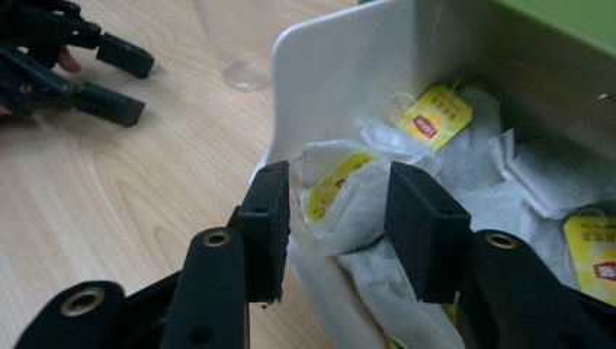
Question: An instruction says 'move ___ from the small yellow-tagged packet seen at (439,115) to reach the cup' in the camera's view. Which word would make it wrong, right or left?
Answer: right

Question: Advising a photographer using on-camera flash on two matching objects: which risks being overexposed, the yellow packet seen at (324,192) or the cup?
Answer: the yellow packet

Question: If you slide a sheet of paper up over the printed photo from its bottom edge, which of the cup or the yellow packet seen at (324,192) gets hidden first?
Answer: the yellow packet

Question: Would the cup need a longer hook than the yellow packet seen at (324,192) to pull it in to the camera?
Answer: yes

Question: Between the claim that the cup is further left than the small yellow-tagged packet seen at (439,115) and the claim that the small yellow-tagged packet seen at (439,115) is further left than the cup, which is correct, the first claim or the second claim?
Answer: the first claim

